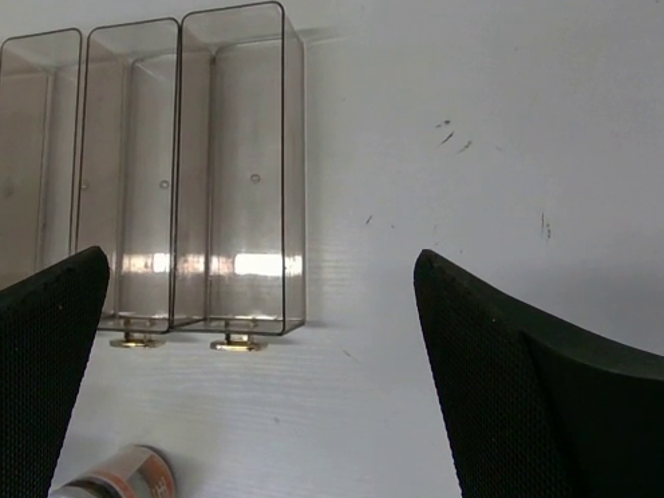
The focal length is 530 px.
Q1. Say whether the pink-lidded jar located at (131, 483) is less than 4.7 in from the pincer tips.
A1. no

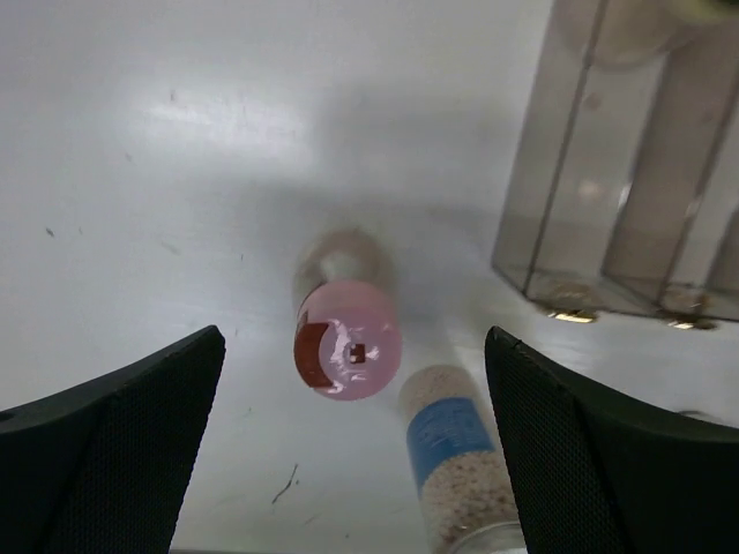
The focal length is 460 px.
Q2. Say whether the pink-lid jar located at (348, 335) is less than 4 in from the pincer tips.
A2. yes

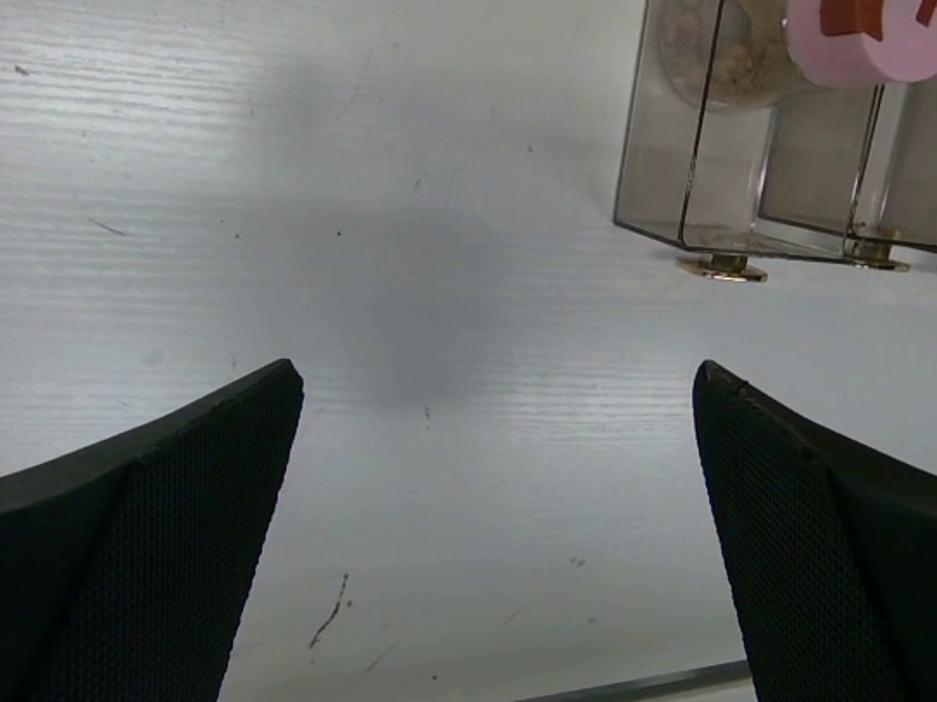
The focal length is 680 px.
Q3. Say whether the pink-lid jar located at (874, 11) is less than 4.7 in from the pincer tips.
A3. no

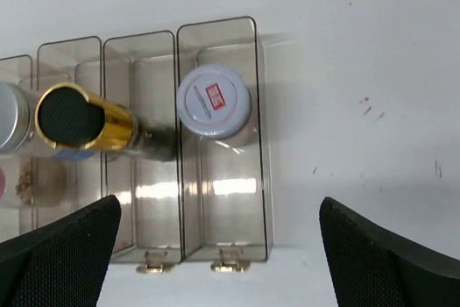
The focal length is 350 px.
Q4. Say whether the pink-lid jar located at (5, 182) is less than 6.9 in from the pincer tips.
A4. no

